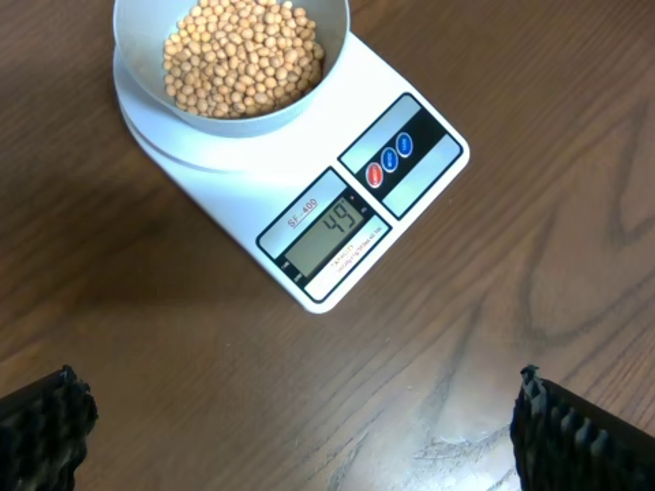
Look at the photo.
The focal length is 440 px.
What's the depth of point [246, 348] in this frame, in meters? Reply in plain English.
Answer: Point [246, 348] lies at roughly 0.270 meters from the camera.
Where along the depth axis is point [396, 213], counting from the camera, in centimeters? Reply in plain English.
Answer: In this image, the depth of point [396, 213] is roughly 28.0 centimeters.
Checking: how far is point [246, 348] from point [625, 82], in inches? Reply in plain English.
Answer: Straight-line distance, point [246, 348] to point [625, 82]: 13.1 inches.
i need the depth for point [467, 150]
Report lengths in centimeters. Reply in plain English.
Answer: Point [467, 150] lies at roughly 29.4 centimeters from the camera.
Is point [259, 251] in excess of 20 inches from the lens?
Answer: no
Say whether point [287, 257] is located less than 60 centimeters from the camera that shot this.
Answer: yes
